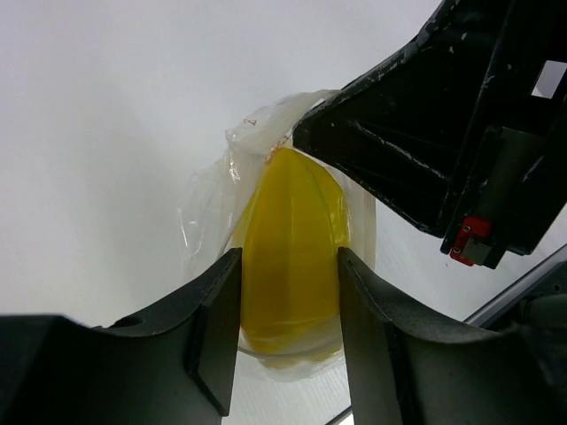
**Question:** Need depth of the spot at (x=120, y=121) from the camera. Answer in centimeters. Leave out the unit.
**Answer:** 30.4

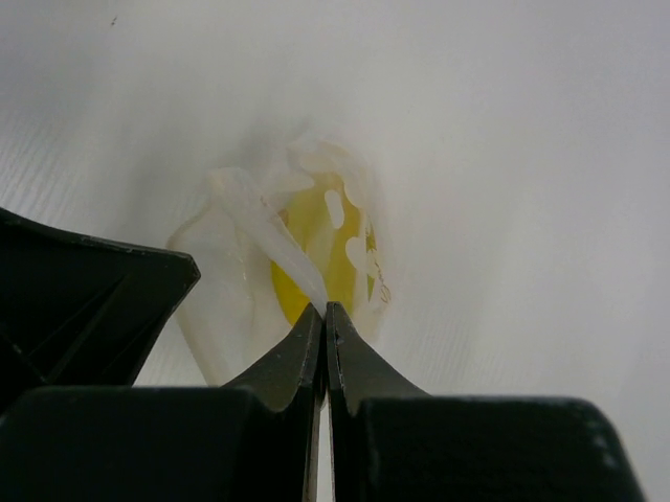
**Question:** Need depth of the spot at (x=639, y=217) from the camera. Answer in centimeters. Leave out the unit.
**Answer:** 35.2

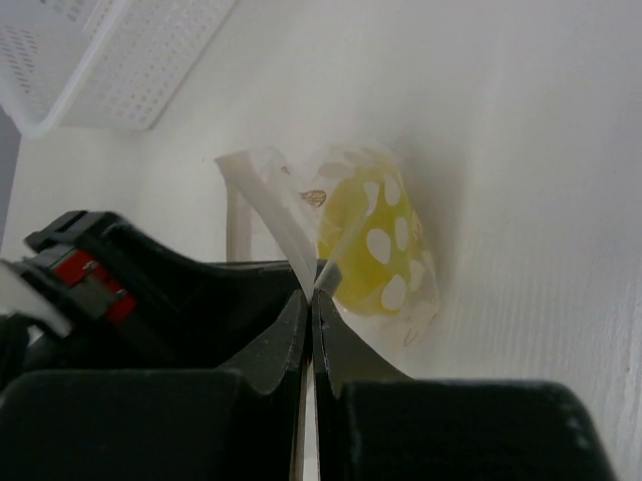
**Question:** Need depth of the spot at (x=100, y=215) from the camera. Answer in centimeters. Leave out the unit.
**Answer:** 10.7

